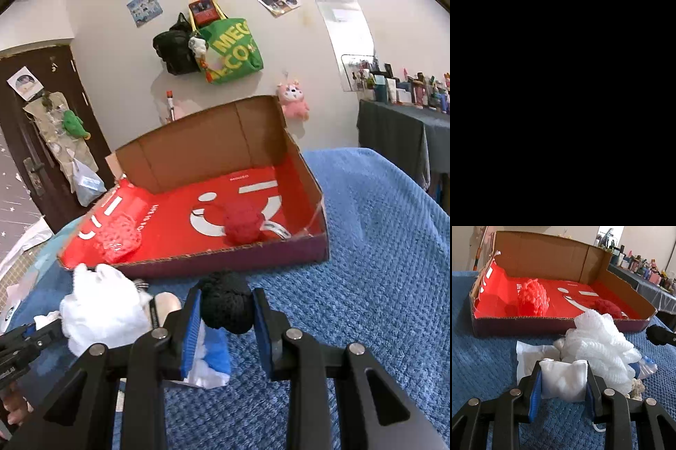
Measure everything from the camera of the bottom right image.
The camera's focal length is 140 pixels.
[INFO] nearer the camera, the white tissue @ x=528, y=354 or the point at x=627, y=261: white tissue @ x=528, y=354
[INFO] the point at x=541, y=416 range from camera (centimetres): 12.4
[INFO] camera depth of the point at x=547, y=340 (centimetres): 21.0
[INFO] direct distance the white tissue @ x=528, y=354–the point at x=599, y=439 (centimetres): 13.1
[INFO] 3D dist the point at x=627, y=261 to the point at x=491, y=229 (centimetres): 139.1
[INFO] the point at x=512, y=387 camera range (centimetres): 14.0
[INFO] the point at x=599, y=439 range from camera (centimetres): 11.6
